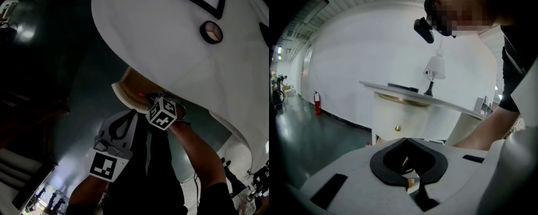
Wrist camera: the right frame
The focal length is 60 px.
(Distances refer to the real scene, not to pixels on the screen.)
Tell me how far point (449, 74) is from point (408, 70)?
1.783 ft

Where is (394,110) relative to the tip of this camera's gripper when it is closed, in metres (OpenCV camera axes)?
(-0.050, -0.042, 0.138)

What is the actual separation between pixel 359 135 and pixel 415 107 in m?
0.960

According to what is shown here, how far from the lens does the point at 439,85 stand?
725 millimetres

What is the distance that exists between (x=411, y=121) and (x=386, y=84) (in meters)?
0.598

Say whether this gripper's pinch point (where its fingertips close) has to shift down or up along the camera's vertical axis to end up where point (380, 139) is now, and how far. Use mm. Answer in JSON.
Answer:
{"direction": "down", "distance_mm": 175}

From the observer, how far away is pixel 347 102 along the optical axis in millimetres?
747

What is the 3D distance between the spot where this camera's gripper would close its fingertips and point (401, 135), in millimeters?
196

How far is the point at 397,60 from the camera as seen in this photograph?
63.3 cm

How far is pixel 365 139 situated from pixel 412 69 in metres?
1.096

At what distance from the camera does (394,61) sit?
638 millimetres

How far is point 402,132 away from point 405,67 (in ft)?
2.251

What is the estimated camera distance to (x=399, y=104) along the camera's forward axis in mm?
240

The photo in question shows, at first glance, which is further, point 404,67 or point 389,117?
point 404,67

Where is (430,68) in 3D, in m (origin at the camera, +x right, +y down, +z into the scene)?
(0.207, -0.313, 0.448)

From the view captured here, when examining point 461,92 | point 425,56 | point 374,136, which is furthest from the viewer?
point 461,92

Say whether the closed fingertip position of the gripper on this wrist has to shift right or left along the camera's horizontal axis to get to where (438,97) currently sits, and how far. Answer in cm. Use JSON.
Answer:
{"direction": "right", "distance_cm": 43.0}

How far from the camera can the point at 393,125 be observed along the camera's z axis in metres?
0.270

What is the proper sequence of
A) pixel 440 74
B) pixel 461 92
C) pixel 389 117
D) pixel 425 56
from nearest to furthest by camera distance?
pixel 389 117 → pixel 440 74 → pixel 425 56 → pixel 461 92

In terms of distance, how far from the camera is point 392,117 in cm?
25.8

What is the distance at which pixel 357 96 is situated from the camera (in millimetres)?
732

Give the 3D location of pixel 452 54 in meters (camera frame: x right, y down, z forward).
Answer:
(0.641, -0.712, 0.598)

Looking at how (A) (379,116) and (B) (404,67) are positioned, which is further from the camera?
(B) (404,67)

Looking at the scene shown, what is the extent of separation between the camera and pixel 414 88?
11.25 inches

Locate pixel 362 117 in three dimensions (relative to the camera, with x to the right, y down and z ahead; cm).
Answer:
(-60.7, 14.7, 81.5)

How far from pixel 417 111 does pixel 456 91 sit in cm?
86.1
